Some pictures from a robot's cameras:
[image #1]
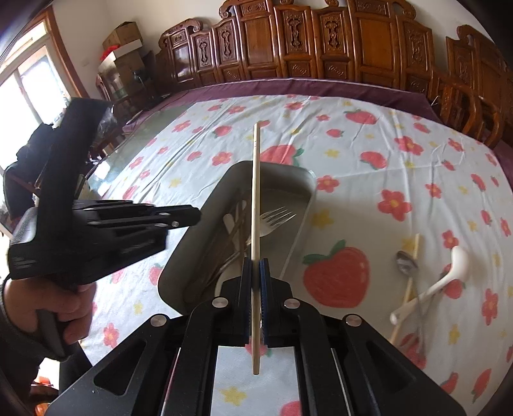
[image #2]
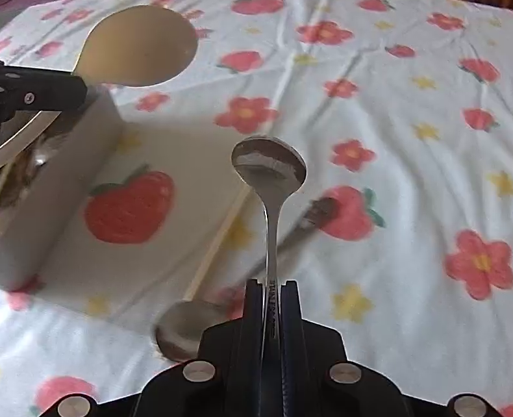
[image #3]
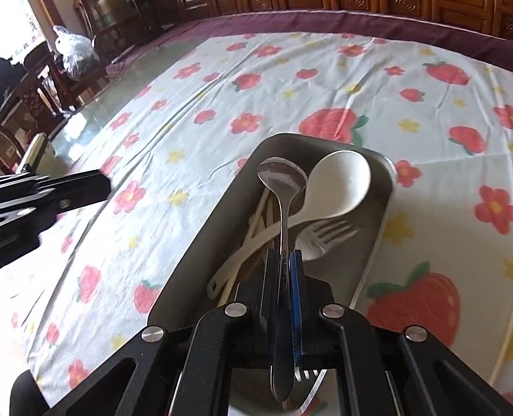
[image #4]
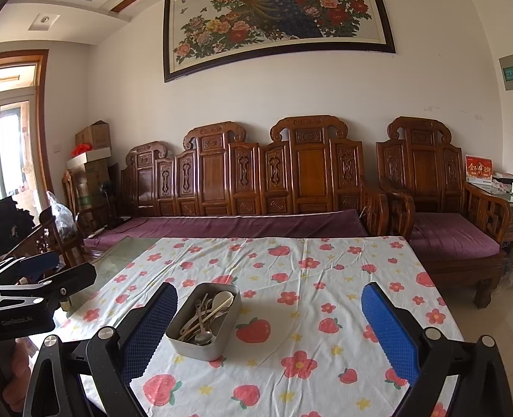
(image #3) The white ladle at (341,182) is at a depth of 20.3 cm.
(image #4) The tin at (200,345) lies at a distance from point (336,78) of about 160.3 cm.
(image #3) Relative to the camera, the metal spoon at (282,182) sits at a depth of 14.0 cm.
